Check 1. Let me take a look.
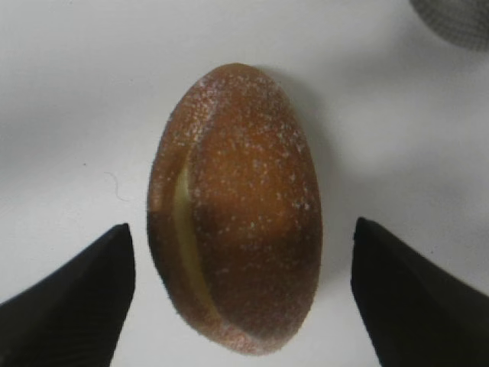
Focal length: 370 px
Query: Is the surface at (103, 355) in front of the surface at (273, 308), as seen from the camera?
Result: yep
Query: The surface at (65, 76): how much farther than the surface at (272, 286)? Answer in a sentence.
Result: The surface at (65, 76) is farther by 69 mm.
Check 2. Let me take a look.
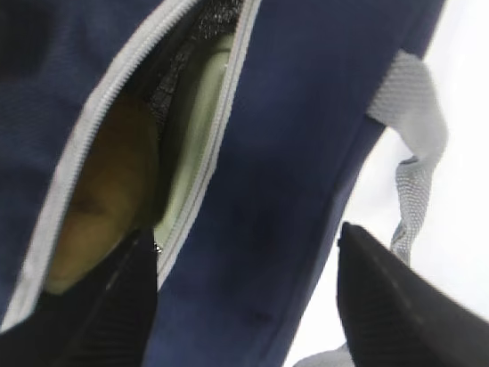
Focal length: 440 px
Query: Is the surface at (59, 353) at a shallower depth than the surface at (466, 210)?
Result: yep
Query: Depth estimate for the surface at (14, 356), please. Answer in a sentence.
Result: It's about 66 mm away.
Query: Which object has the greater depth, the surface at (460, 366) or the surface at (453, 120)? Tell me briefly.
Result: Probably the surface at (453, 120).
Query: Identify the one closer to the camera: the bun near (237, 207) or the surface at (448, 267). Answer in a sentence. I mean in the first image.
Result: The bun near (237, 207) is nearer the lens.
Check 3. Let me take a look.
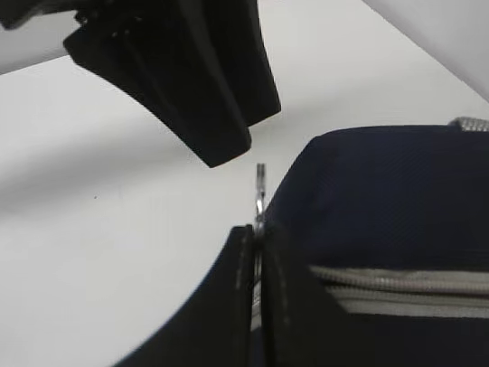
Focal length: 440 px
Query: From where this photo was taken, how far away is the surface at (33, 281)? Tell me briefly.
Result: Depth: 446 mm.
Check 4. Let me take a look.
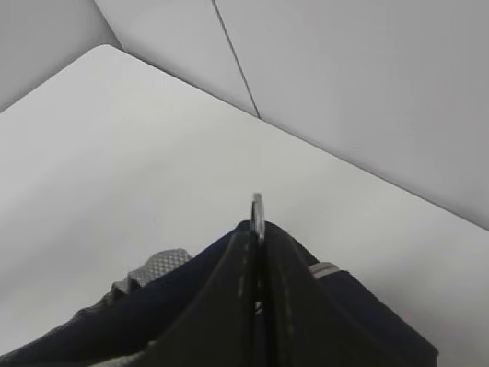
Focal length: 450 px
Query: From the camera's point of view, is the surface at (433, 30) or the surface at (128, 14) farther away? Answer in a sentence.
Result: The surface at (128, 14) is further.
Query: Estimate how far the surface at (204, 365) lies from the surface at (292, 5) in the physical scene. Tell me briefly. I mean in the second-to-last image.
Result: Around 748 mm, point to point.
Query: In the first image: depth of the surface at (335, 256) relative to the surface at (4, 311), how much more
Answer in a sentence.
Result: I'd say 115 mm.
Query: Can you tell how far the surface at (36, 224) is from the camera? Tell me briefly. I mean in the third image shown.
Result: Maybe 495 mm.
